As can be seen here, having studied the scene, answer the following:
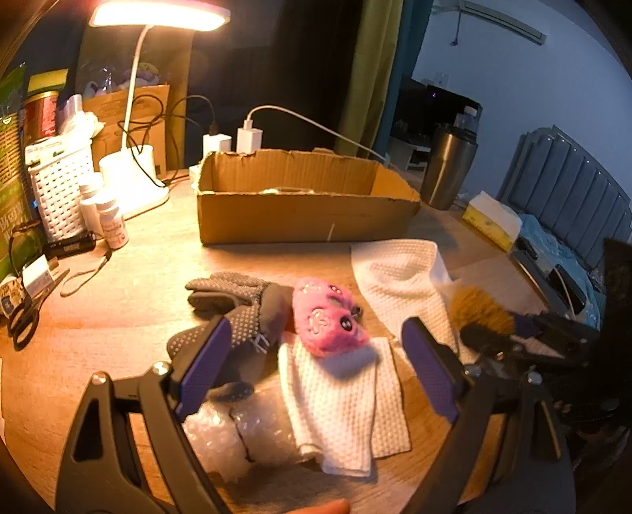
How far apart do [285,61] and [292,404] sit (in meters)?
0.995

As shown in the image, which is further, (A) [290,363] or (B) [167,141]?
(B) [167,141]

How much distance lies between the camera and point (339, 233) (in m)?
0.283

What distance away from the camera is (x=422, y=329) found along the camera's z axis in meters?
0.096

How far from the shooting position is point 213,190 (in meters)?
0.317

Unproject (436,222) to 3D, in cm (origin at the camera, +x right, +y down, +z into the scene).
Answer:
(21.9, -5.8, 39.0)

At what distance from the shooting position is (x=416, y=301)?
22.1 cm

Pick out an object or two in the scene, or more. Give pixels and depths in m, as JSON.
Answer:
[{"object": "pink plush", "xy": [328, 316], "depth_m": 0.167}, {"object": "grey dotted gloves", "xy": [237, 301], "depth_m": 0.170}, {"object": "folded white cloth", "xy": [348, 403], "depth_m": 0.143}]

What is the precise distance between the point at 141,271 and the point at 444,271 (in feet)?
1.038

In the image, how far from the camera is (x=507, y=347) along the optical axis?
0.365 feet

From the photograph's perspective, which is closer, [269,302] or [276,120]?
[269,302]

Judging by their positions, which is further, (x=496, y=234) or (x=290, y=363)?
(x=496, y=234)

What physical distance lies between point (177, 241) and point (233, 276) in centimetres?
9.7

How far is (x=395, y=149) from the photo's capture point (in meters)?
1.133

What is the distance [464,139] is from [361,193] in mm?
223

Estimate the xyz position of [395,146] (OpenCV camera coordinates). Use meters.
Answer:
(0.426, -0.572, 1.127)

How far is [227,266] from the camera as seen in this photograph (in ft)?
0.762

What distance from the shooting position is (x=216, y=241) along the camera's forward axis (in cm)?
24.9
